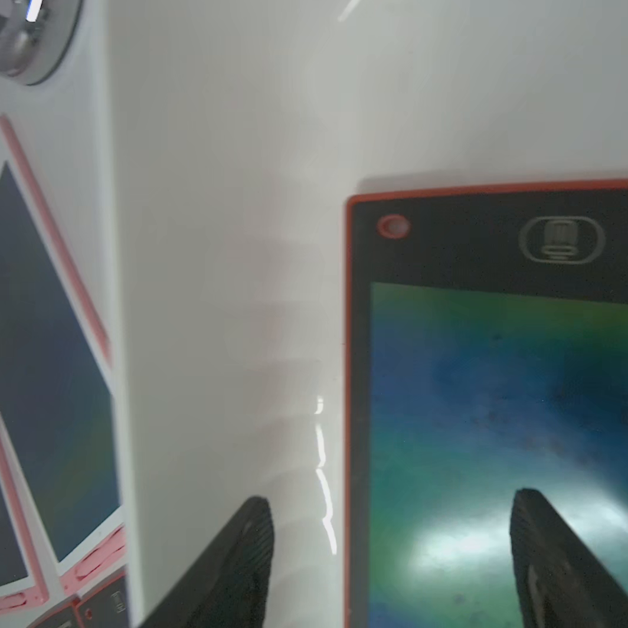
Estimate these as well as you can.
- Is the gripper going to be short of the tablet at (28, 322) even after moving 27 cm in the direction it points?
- No.
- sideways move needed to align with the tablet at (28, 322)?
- Best guess: 221 mm left.
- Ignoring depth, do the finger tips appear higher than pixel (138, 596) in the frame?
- Yes.
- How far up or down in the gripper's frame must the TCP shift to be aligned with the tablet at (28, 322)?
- Go 53 mm down.
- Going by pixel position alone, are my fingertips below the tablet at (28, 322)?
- Yes.
